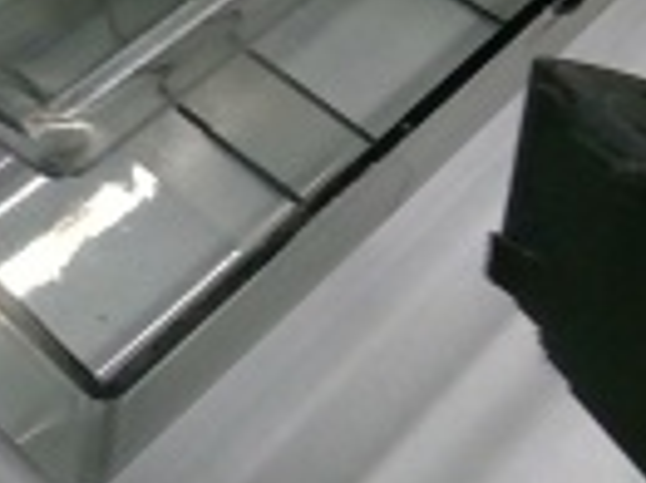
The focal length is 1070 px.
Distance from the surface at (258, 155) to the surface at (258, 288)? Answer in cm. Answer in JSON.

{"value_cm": 5.9}

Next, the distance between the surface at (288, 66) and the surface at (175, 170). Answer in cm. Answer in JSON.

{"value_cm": 3.1}

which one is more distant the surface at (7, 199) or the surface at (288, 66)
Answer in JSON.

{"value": "surface at (288, 66)"}

